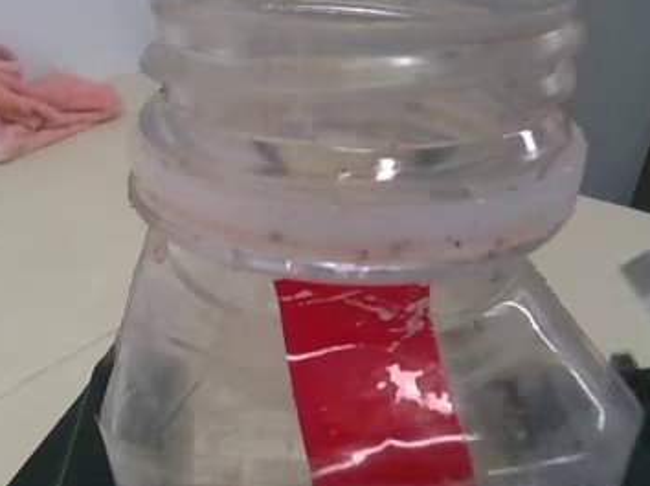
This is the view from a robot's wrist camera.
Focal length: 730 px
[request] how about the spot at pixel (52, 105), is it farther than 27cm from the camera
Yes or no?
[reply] yes
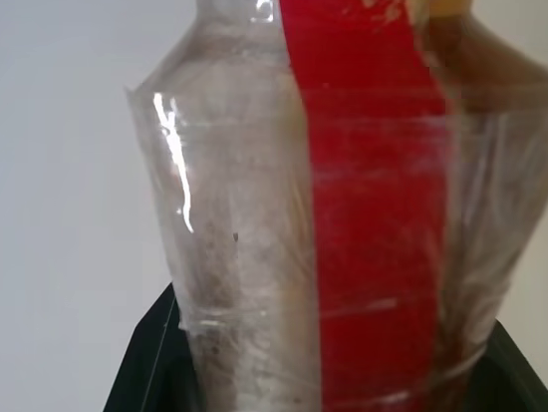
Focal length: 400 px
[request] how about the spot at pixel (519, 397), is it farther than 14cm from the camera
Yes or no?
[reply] no
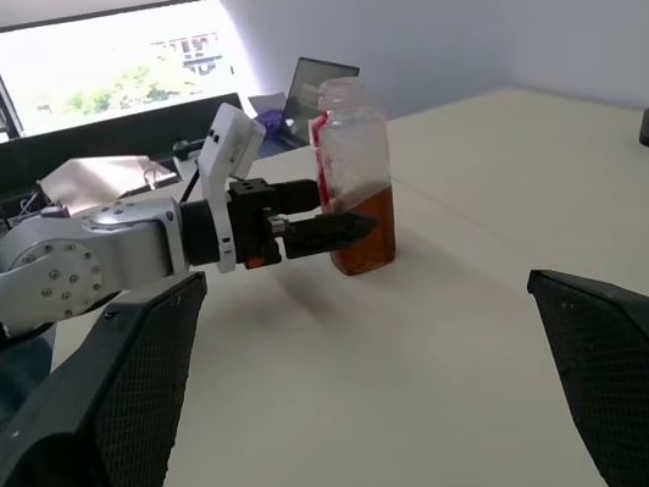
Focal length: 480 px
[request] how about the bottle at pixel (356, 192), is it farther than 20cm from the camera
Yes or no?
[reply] yes
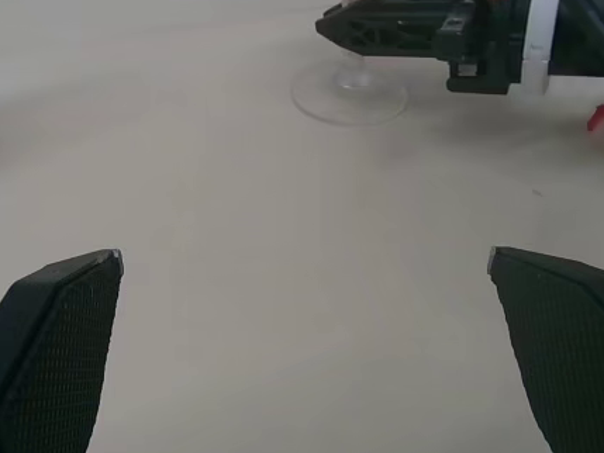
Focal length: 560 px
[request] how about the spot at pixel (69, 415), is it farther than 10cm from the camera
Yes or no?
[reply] no
